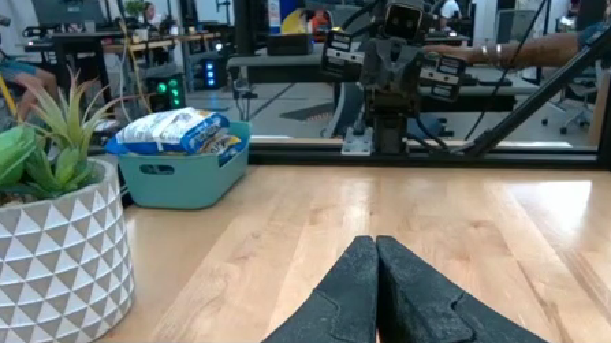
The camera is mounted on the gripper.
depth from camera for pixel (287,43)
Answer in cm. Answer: That's 117.8cm.
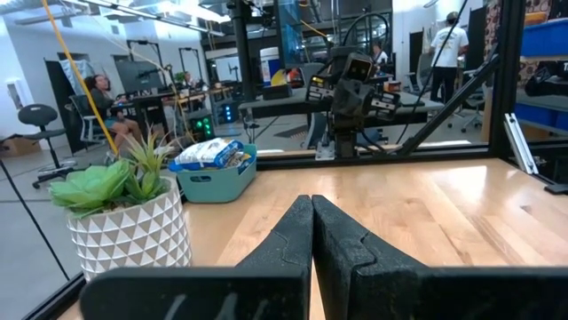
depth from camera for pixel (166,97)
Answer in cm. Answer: That's 428.1cm.
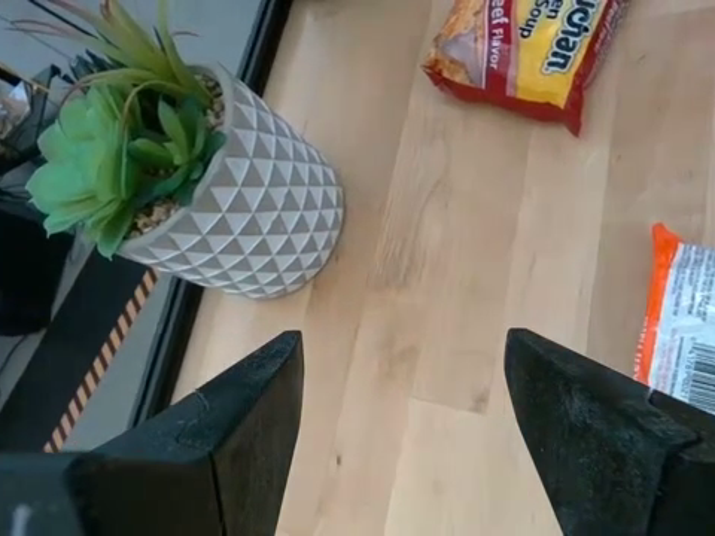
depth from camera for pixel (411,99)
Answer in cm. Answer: That's 36.0cm.
